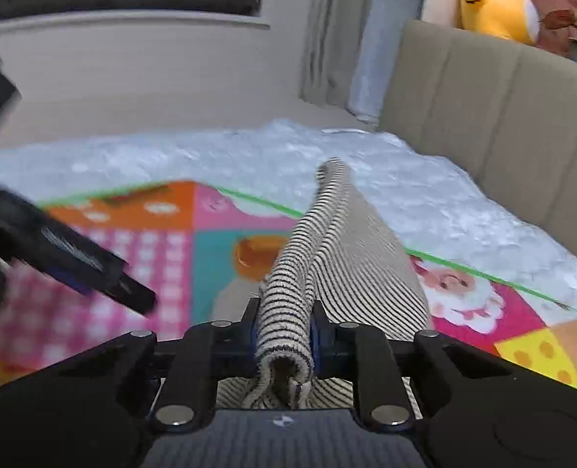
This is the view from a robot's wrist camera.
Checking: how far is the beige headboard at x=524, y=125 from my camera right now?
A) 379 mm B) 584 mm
B) 584 mm
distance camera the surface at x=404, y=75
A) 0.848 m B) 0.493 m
A) 0.848 m
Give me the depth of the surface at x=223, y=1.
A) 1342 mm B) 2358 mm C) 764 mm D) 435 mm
A) 1342 mm
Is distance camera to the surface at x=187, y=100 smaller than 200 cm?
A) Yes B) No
A) Yes
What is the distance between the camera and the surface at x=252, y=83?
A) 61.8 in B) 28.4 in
A) 61.8 in
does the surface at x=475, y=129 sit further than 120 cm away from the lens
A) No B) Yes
A) No
